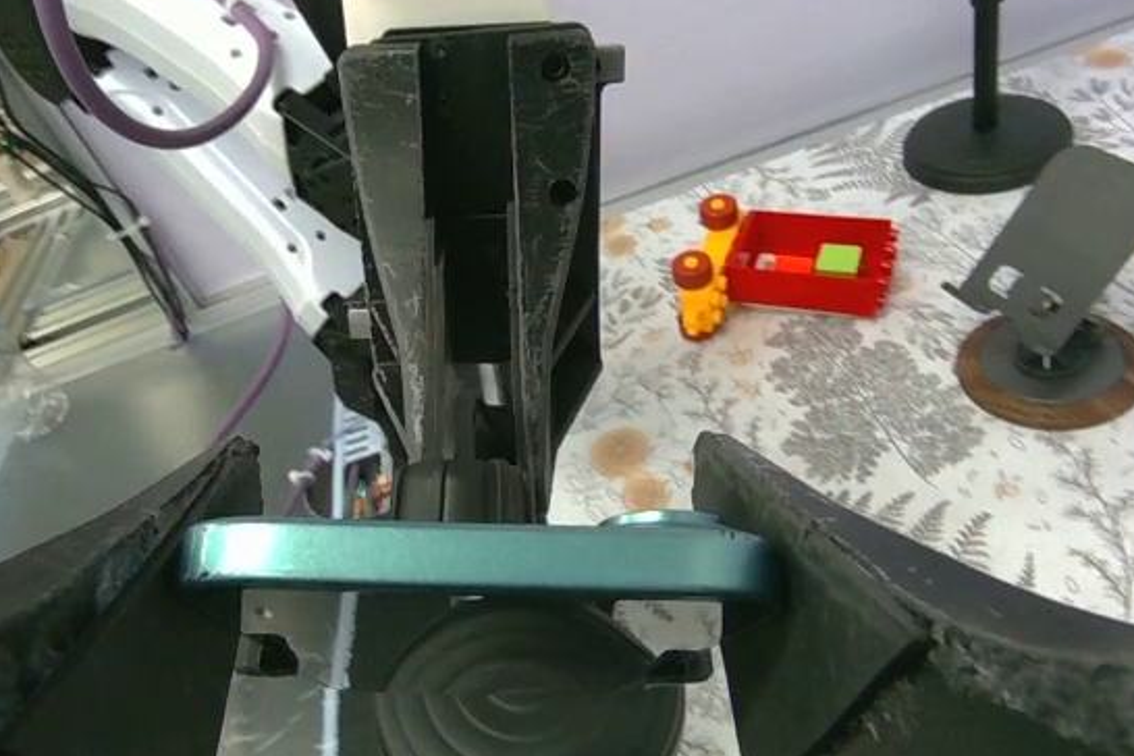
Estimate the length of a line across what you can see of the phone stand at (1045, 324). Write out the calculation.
Real span ≈ 14.8 cm
Edges: (1033, 426), (1068, 148)
Span in the image = √((1068 − 1033)² + (426 − 148)²) = 280 px
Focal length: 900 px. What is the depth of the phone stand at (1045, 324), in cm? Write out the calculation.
Distance = focal length × real span ÷ span in the image = 900 × 14.8 ÷ 280 = 47.6 cm
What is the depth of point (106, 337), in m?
0.92
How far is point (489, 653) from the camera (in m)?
0.13
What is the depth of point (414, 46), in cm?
23.2
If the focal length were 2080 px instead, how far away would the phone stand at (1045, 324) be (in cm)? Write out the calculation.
Distance = focal length × real span ÷ span in the image = 2080 × 14.8 ÷ 280 = 109.9 cm
